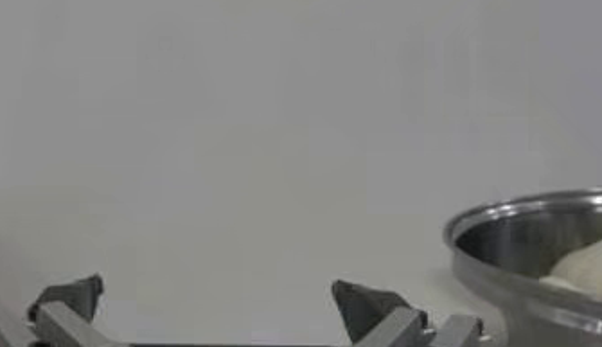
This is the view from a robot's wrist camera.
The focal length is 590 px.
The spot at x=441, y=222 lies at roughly 28.0 inches from the camera.
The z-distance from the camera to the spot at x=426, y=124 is 27.3 inches.
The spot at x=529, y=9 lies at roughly 26.9 inches from the camera.
